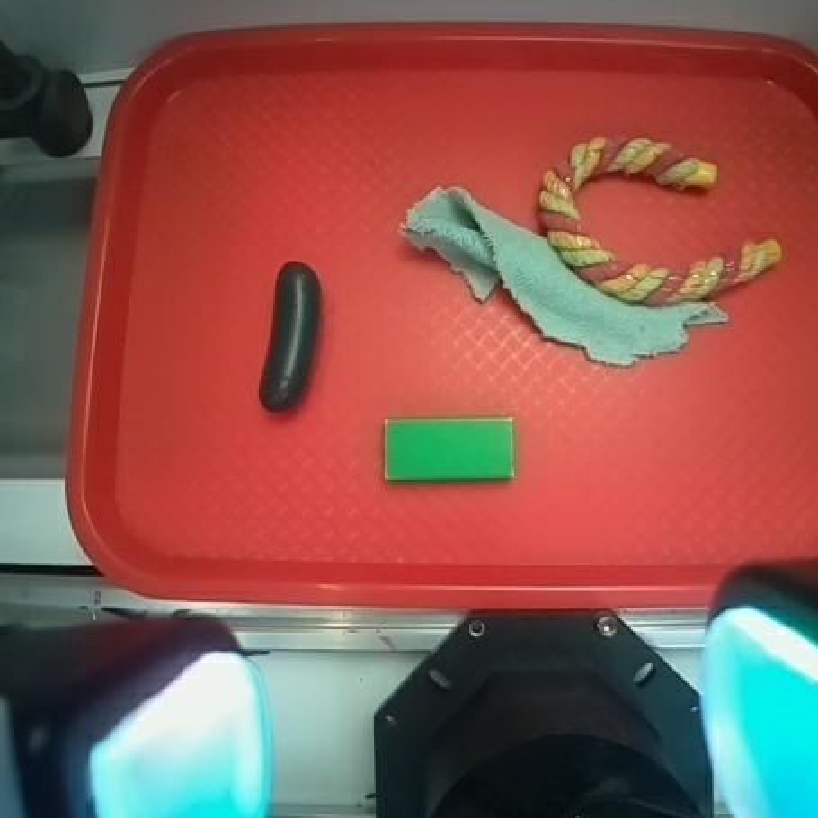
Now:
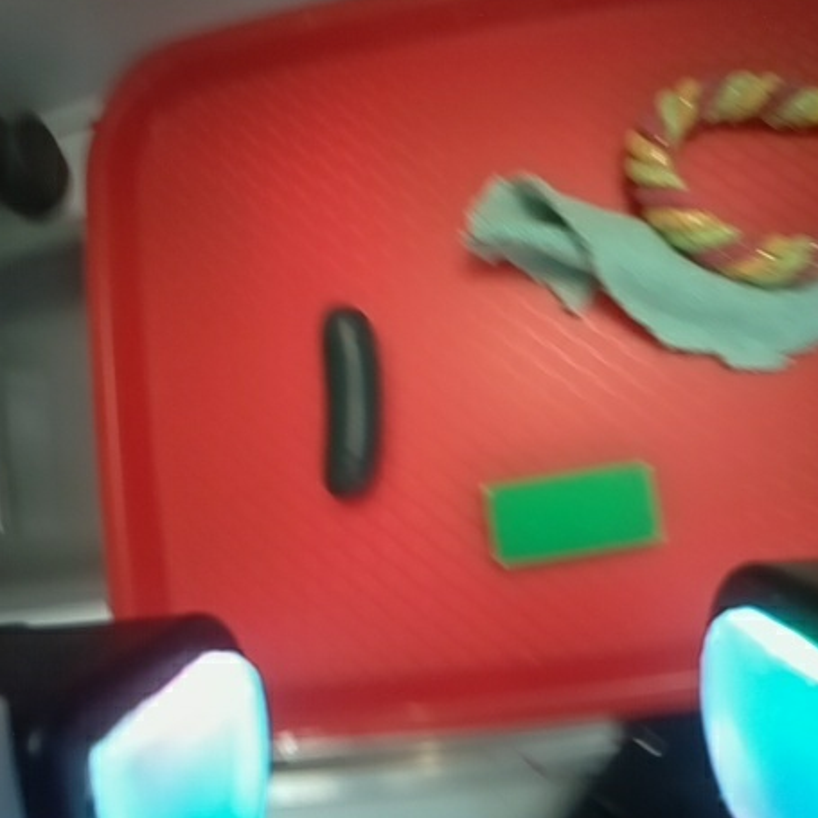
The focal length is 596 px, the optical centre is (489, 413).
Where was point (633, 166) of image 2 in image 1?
[543, 195]
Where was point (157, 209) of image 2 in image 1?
[163, 164]
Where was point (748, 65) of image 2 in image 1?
[651, 133]
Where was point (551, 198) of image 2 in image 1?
[471, 207]
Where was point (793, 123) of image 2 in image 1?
[674, 181]
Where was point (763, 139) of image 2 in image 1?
[650, 190]
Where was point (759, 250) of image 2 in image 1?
[627, 273]
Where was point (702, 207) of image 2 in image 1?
[589, 234]
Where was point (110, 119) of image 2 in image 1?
[137, 86]
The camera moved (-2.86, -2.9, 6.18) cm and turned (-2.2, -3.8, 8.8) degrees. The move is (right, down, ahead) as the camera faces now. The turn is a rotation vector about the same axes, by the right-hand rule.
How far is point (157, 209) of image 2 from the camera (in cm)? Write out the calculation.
Match in image 1: (163, 164)
Lens distortion: too large to triangulate
Depth by eye ≈ 25.2 cm
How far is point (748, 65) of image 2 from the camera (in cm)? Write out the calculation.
Match in image 1: (651, 133)
Lens distortion: too large to triangulate
Depth by eye ≈ 23.8 cm
